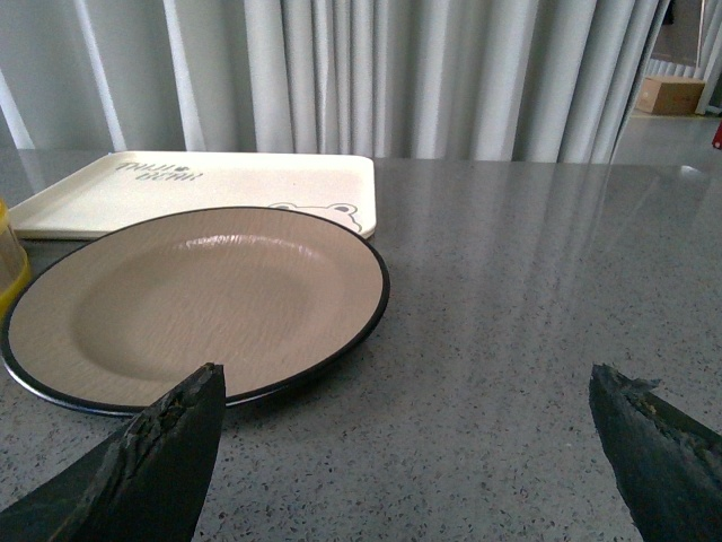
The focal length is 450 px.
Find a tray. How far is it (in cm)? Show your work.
Pixel: (126, 189)
Endpoints: (34, 195), (373, 194)
Apparent span = √((373 − 34)² + (195 − 194)²) = 339 px
Actual span ≈ 39.0 cm
Depth = focal length × actual span ÷ apparent span = 450 × 39.0 ÷ 339 = 51.8 cm
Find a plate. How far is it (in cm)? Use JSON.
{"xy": [264, 293], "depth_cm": 32.8}
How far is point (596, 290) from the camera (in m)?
0.376
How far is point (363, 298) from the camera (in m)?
0.277
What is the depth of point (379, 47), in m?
0.620
